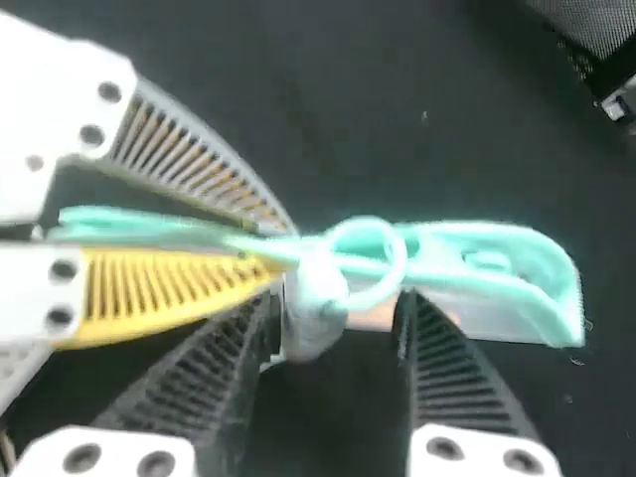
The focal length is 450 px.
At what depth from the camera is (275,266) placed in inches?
5.83

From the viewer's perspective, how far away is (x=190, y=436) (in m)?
0.078

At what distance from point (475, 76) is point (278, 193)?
0.719ft

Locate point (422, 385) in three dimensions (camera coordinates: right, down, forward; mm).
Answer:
(22, 31, 91)

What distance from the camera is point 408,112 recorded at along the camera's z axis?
14.93 inches

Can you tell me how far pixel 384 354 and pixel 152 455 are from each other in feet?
0.846

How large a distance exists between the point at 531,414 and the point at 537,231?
0.463 feet

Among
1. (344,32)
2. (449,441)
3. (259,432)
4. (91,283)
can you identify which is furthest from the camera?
(344,32)

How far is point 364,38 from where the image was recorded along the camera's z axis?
395 millimetres

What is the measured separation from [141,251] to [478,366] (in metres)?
0.090

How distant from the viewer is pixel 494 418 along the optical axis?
0.276 feet

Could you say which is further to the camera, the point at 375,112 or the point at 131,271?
the point at 375,112

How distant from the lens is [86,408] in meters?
0.267

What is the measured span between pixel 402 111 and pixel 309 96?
8.0cm

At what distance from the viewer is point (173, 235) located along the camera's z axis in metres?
0.140

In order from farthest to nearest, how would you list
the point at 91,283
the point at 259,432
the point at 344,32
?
the point at 344,32
the point at 259,432
the point at 91,283

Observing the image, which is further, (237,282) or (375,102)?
(375,102)

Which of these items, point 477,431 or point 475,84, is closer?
point 477,431

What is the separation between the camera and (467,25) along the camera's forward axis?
427 mm

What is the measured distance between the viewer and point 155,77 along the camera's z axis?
0.338 metres

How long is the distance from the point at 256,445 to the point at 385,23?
357mm

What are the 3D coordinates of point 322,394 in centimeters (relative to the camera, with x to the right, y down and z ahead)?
(0.7, 10.6, 29.5)

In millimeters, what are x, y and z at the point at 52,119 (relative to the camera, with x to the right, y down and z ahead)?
(-56, -24, 97)
